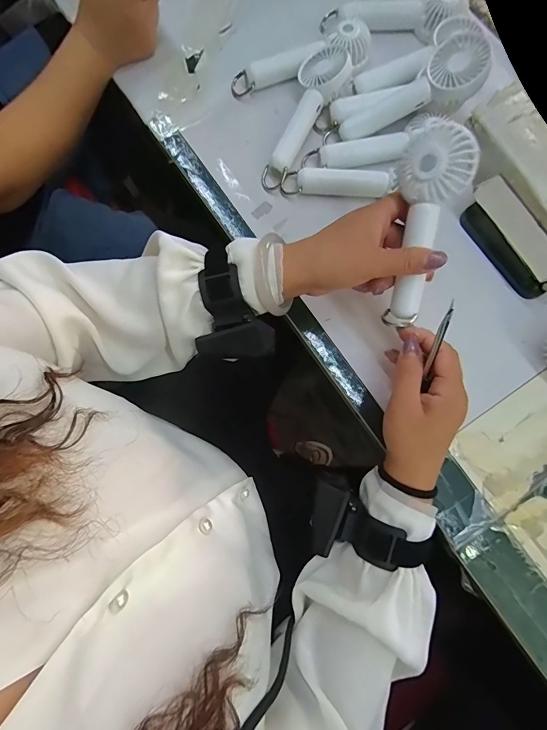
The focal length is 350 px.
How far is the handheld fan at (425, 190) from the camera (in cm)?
28.6
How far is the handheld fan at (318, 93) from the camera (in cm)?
38.0
